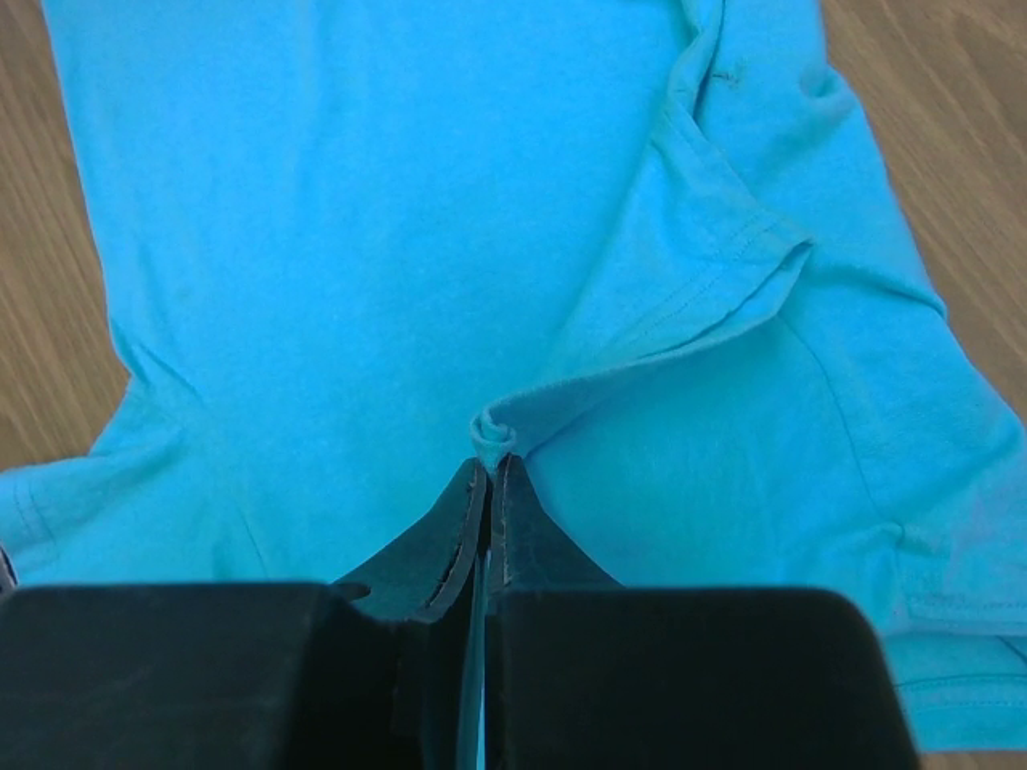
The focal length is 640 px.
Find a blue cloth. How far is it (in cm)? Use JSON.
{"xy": [600, 231], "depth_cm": 25.8}
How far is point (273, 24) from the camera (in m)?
0.297
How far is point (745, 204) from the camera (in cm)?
23.6
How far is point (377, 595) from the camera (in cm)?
7.2
